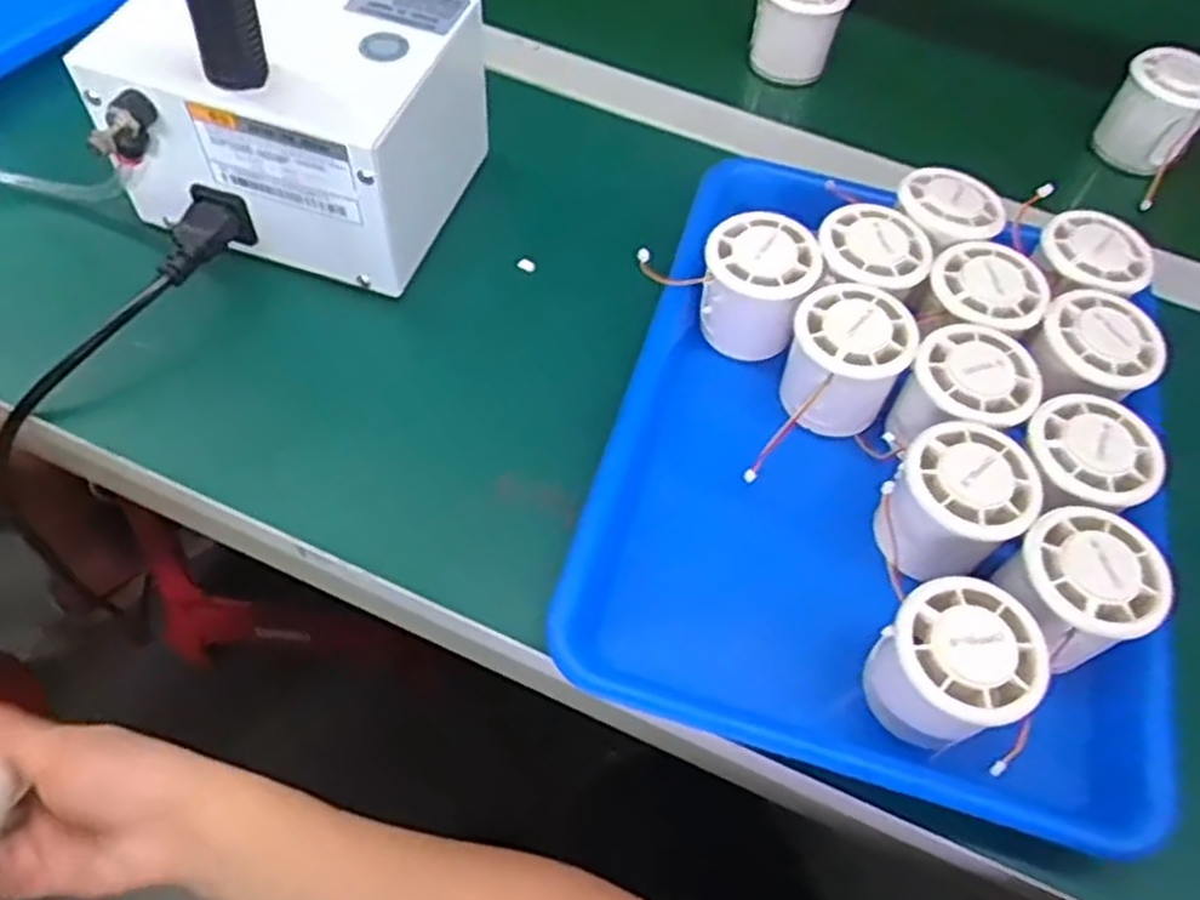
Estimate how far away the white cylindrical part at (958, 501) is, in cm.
40.3
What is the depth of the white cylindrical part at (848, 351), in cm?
44.5
